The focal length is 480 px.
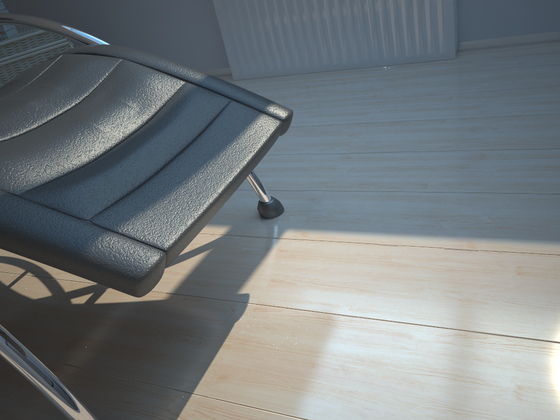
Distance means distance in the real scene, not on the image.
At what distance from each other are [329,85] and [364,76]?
6.8 inches

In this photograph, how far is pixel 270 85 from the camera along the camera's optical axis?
254cm

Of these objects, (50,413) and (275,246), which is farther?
(275,246)

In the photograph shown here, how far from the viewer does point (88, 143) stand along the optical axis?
0.94 meters

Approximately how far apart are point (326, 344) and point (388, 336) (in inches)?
4.7

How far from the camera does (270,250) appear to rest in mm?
1271

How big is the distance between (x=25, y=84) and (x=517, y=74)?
5.78 ft

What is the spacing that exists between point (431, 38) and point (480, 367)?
1809 mm

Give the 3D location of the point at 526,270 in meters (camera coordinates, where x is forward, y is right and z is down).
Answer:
(1.01, 0.51, 0.13)

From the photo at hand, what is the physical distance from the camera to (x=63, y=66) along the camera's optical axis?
3.81 ft

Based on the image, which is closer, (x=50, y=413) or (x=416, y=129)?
(x=50, y=413)

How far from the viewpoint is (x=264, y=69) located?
8.74ft

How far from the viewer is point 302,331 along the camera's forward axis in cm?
100

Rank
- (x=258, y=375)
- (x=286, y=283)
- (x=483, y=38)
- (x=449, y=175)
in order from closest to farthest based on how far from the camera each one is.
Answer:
1. (x=258, y=375)
2. (x=286, y=283)
3. (x=449, y=175)
4. (x=483, y=38)

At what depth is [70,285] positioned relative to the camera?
1332 mm

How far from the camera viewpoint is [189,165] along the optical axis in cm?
92

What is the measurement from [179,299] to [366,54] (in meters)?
1.72

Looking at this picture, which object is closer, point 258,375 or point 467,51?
point 258,375

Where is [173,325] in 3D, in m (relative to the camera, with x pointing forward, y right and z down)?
(1.10, -0.24, 0.26)

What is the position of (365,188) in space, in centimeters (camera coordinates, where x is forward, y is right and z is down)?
(144, 25, -6)

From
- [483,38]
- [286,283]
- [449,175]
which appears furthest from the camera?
[483,38]

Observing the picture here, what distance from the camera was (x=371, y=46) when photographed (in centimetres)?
237

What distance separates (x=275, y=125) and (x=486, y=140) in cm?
80
